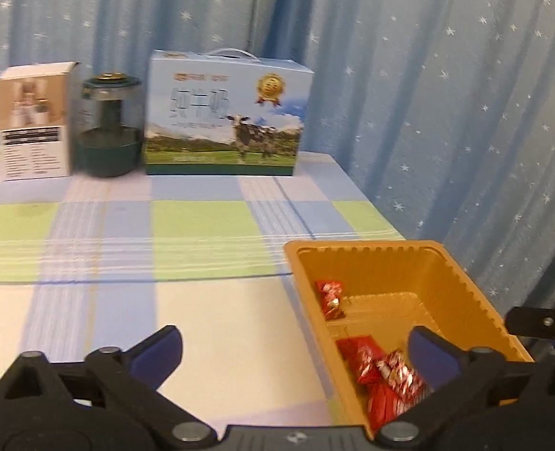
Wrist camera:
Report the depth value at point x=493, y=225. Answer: Estimated at 977mm.
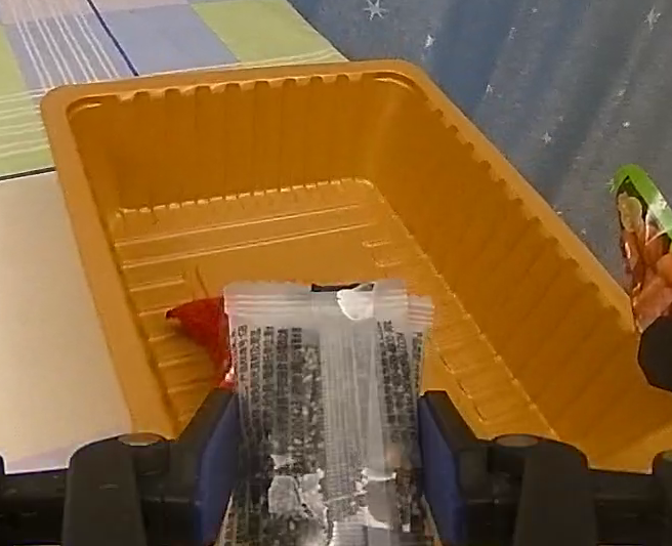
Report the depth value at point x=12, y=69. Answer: Estimated at 458mm.
